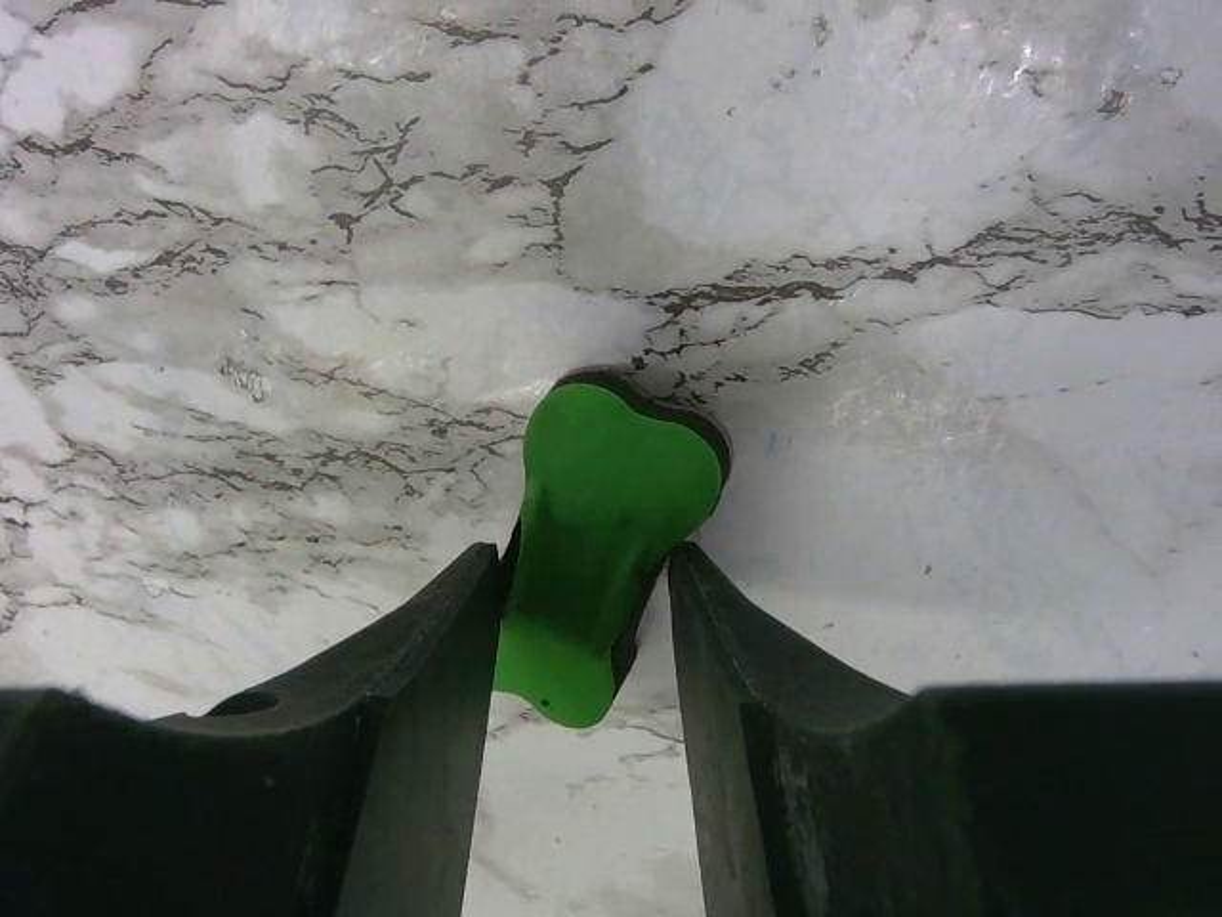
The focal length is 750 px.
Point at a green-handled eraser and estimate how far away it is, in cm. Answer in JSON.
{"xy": [625, 469], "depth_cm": 13.3}
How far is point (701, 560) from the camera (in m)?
0.13
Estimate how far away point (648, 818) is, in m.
0.20
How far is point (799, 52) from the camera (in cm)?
11.8
